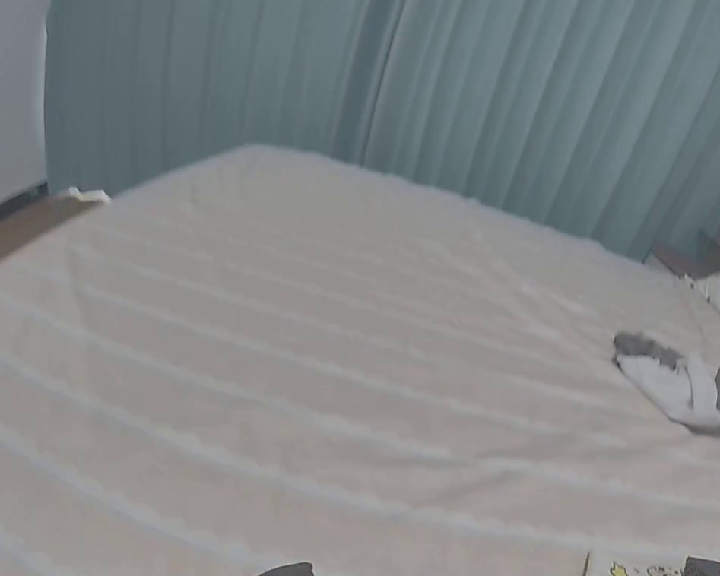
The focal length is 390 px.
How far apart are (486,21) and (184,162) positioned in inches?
53.51

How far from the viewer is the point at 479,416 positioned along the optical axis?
1.377 feet

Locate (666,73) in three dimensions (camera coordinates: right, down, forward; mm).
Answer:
(1056, -899, 1138)

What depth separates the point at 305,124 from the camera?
5.208ft

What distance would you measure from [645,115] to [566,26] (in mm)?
454

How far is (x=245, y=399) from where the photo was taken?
0.408 meters

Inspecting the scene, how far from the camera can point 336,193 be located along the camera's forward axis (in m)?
1.051

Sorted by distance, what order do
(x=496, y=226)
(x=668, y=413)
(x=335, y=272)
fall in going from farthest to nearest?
(x=496, y=226) > (x=335, y=272) > (x=668, y=413)

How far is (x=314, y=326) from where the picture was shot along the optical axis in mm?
536

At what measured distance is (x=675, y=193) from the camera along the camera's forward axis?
1358 millimetres

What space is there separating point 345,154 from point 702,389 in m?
1.457

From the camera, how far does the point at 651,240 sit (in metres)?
1.479

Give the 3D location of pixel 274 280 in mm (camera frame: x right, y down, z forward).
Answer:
(-131, -14, 628)

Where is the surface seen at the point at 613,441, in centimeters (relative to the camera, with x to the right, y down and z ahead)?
(30.8, 18.6, 39.2)

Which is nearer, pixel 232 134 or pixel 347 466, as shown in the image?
pixel 347 466

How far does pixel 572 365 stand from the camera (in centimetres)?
53.4

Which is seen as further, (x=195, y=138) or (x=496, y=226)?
(x=195, y=138)

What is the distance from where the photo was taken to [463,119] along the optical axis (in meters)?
1.432

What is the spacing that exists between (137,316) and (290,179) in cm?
66.5

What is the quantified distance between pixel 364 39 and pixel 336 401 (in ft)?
4.669

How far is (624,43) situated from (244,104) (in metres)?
1.457

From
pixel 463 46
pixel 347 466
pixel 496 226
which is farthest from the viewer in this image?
pixel 463 46

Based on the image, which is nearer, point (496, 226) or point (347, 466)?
point (347, 466)
